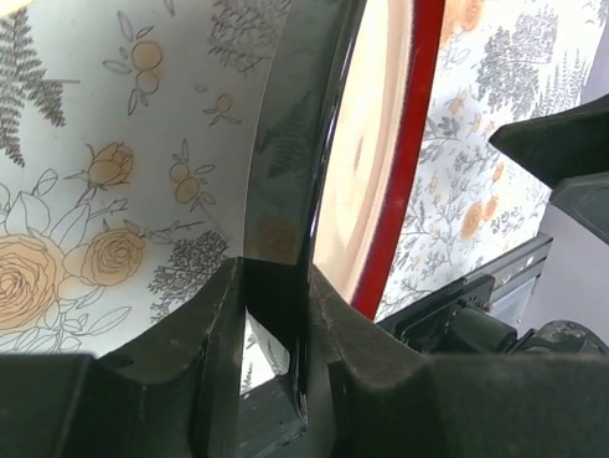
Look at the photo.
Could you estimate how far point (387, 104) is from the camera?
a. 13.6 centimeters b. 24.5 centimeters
b.
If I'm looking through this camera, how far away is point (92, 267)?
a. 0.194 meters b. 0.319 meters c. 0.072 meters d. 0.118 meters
a.
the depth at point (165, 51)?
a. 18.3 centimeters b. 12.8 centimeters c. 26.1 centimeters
a.
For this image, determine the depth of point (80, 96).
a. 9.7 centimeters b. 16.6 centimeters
b.
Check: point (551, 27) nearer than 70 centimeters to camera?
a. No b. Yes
b.
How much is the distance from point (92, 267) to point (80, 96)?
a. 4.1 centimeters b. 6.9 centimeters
b.
